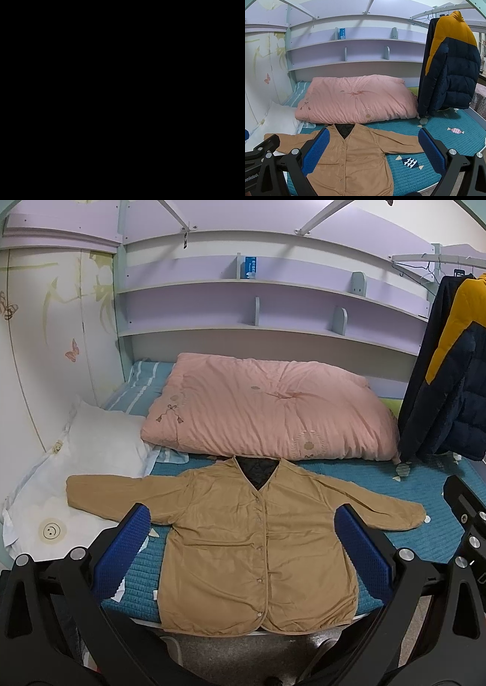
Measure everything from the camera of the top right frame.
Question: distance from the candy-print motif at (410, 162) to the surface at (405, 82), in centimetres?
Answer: 111.8 cm.

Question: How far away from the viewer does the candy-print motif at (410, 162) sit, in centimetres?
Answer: 52.0 cm.

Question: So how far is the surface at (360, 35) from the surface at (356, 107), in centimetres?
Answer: 84.6 cm.

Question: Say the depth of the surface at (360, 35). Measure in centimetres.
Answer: 110.9 cm.

